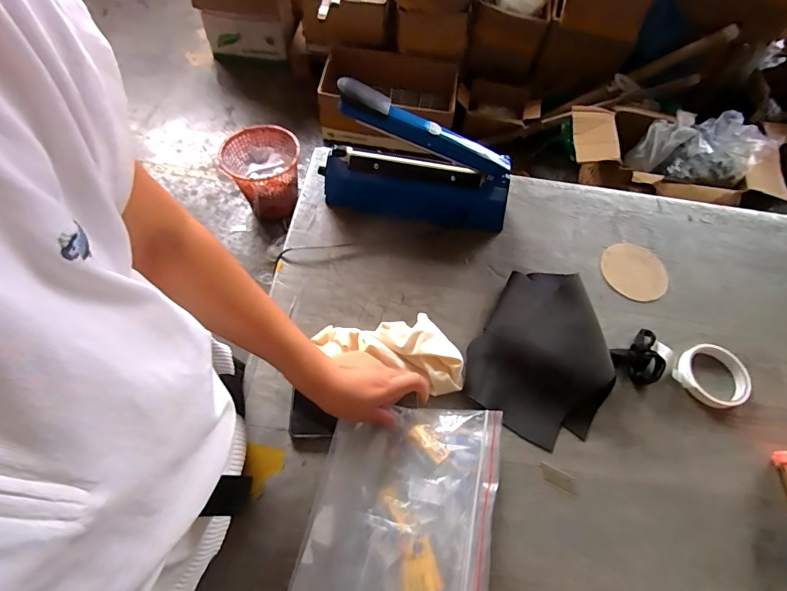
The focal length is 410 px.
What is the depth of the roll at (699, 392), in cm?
57.7
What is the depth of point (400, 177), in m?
0.591
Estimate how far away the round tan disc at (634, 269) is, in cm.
66.8
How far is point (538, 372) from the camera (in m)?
0.524
